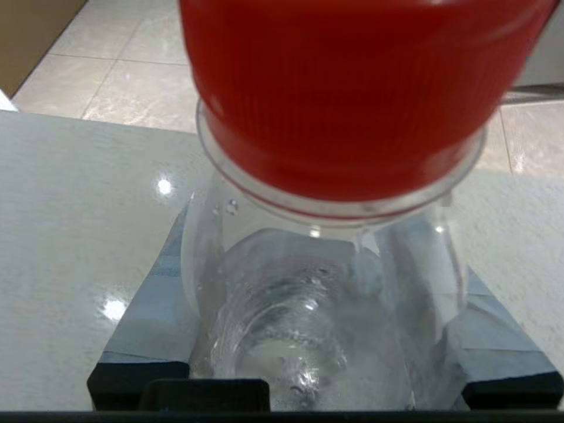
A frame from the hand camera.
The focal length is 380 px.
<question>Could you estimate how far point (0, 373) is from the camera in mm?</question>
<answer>Around 317 millimeters.</answer>
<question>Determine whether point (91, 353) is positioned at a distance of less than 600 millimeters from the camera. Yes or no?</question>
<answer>Yes.</answer>
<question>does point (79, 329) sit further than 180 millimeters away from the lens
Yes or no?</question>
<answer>Yes.</answer>
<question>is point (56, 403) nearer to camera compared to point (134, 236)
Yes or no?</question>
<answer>Yes.</answer>
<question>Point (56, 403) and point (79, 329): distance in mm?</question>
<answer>Around 67 millimeters.</answer>
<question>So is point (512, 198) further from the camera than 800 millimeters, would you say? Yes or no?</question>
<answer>No.</answer>
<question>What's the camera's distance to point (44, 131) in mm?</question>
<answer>Around 475 millimeters.</answer>
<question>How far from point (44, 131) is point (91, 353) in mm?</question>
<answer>Around 307 millimeters.</answer>
